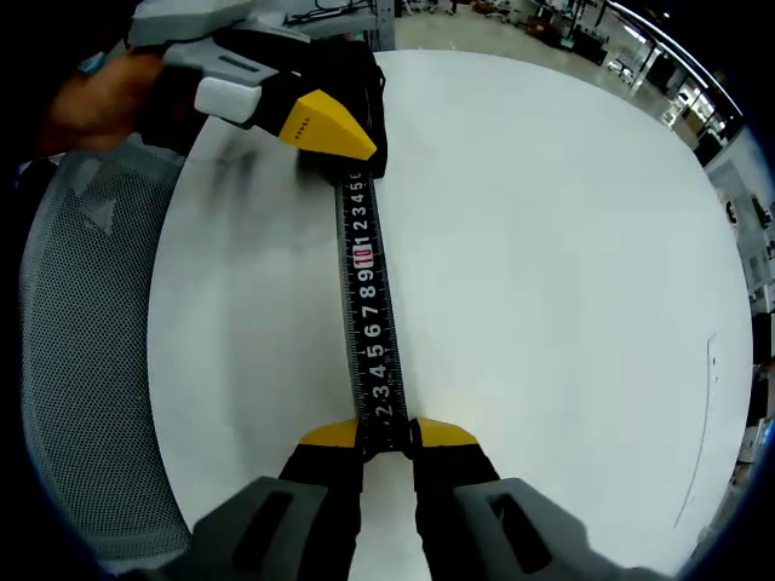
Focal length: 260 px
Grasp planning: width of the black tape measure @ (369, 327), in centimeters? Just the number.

2.2

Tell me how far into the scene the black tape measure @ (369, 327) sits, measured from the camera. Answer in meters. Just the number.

0.118

